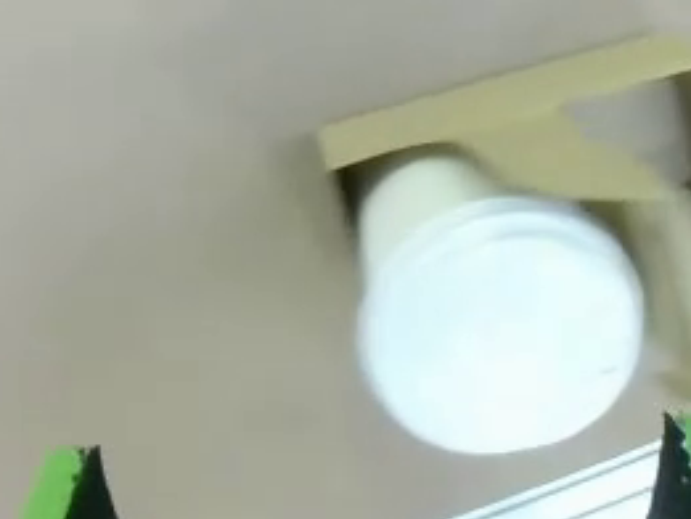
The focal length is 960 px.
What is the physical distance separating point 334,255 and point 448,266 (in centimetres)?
18.5

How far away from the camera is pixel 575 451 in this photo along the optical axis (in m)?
0.512

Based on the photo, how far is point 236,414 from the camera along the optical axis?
19.19 inches

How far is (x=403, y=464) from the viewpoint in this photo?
0.505 meters

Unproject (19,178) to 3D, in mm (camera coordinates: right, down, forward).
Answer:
(-156, -37, 442)

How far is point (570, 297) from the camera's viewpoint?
0.947ft

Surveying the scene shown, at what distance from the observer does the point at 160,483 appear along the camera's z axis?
1.628ft

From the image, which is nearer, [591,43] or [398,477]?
[591,43]

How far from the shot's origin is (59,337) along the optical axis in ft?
1.531

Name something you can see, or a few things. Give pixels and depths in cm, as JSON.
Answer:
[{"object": "carrier", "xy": [687, 125], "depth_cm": 46.1}]

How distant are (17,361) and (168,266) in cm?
9.5

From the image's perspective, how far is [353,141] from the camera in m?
0.403

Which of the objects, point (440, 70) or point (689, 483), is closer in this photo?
point (689, 483)

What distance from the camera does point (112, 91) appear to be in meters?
0.433

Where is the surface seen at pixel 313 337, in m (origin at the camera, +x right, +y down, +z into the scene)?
(-0.016, 0.039, 0.478)

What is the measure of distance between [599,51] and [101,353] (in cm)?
28.6

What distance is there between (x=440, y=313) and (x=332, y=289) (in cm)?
18.5
